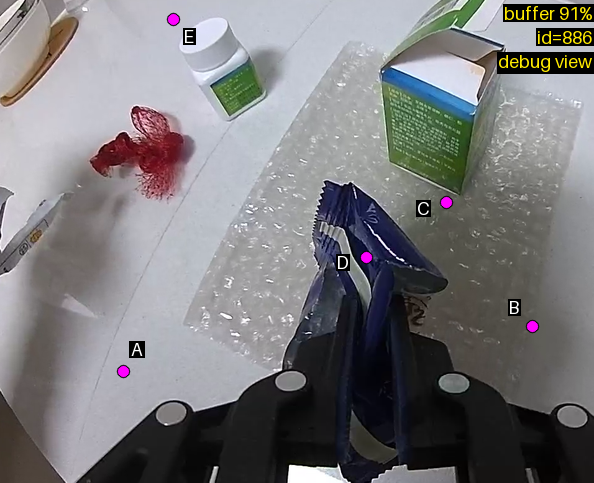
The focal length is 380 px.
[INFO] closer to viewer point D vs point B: point D
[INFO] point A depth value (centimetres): 22.8
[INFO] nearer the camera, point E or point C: point C
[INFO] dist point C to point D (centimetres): 12.0
